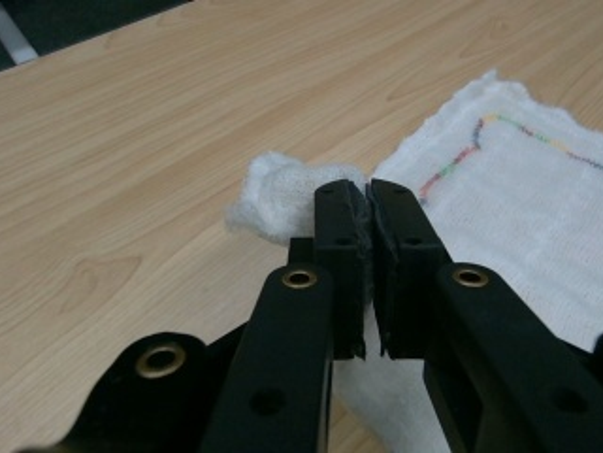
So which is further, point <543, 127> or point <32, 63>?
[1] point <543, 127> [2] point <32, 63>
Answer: [2]
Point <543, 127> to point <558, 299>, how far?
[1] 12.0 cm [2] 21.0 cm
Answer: [1]
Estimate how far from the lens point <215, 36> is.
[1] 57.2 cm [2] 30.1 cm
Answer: [2]
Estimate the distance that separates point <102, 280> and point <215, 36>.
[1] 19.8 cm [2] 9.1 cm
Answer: [1]
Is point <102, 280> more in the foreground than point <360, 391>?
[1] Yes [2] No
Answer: [2]
